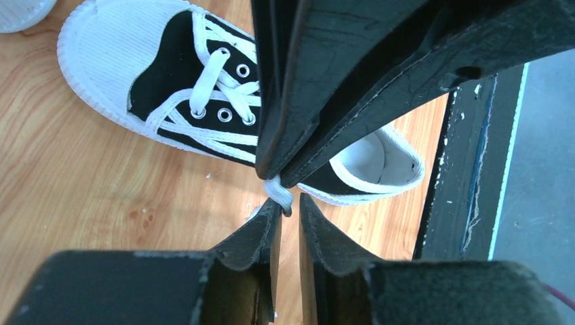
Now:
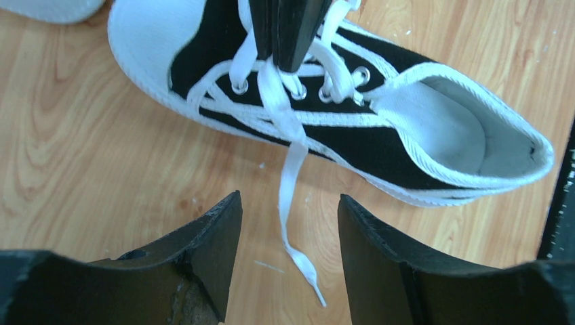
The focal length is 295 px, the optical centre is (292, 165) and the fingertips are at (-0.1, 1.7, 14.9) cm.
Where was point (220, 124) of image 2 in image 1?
[175, 143]
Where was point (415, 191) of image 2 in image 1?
[337, 195]
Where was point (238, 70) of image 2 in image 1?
[197, 98]
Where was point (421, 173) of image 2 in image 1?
[342, 184]
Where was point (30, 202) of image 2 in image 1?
out of view
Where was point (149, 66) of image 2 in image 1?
[107, 88]
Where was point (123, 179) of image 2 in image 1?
[67, 193]
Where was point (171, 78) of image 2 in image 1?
[130, 101]
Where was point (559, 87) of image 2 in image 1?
[431, 113]
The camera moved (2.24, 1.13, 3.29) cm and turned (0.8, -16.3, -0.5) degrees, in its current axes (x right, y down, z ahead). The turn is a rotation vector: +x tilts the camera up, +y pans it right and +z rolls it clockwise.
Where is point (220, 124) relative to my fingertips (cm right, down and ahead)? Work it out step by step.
In image 1: (175, 143)
Lens distortion: small
Without the rotation = (175, 143) rotated by (-0.8, 16.3, 0.5) degrees = (265, 148)
Disparity in x = 265 - 220 = 45 px
Pixels from centre = 265 - 292 = -27 px
Depth = (focal length · move right - pixels from centre · move ahead) / disparity = (295 · 2.24 - (-27) · 3.29) / 45 = (660.8 - (-88.83)) / 45 = 749.63 / 45 = 16.7 cm
Right of the camera = (x - centre x) · depth / focal length = (220 - 292) · 16.7 / 295 = -4.1 cm
Down from the camera = (y - centre y) · depth / focal length = (124 - 165) · 16.7 / 295 = -2.3 cm
From the fingertips = (right, down, depth) - fingertips = (-4.1, -2.3, 16.7) - (-0.1, 1.7, 14.9) = (-4.0, -4.0, 1.8) cm
Would closing now pinch that exact spot? no
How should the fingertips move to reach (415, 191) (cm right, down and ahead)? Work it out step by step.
In image 1: (337, 195)
Lens distortion: small
Without the rotation = (337, 195) rotated by (-0.8, 16.3, 0.5) degrees = (429, 203)
Disparity in x = 429 - 415 = 14 px
Pixels from centre = 429 - 292 = 137 px
Depth = (focal length · move right - pixels from centre · move ahead) / disparity = (295 · 2.24 - 137 · 3.29) / 14 = (660.8 - 450.73) / 14 = 210.07 / 14 = 15.0 cm
Right of the camera = (x - centre x) · depth / focal length = (415 - 292) · 15.0 / 295 = 6.3 cm
Down from the camera = (y - centre y) · depth / focal length = (191 - 165) · 15.0 / 295 = 1.3 cm
From the fingertips = (right, down, depth) - fingertips = (6.3, 1.3, 15.0) - (-0.1, 1.7, 14.9) = (6.4, -0.4, 0.1) cm
Would closing now pinch that exact spot? no
